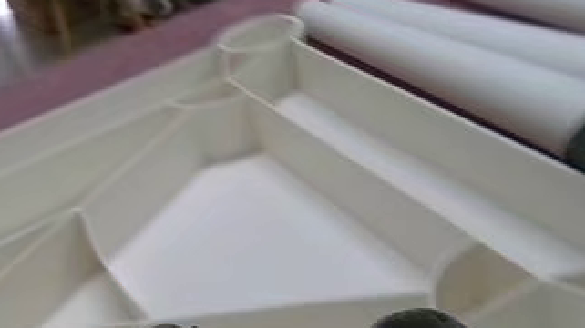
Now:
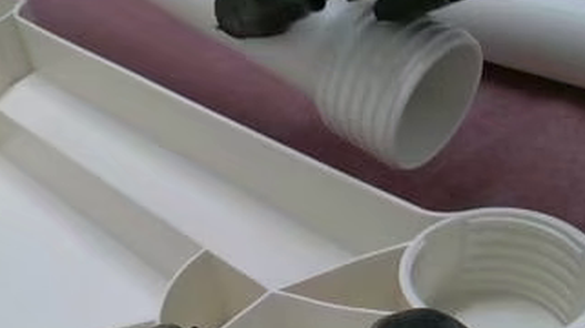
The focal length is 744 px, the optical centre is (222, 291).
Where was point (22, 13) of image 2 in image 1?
[300, 37]
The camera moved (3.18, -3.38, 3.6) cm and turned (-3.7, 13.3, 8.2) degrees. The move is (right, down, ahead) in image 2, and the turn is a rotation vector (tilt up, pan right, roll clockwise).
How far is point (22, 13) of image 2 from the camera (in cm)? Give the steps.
Same point in image 1: (300, 37)
Lens distortion: small
Corrected for the turn = (300, 37) rotated by (3.7, -13.3, -8.2) degrees = (85, -17)
Shift in x = 85 - 22 = 63 px
Pixels from centre = 85 - 222 = -137 px
Depth = (focal length · move right - pixels from centre · move ahead) / shift = (744 · 3.18 - (-137) · 3.6) / 63 = (2365.92 - (-493.2)) / 63 = 2859.12 / 63 = 45.4 cm
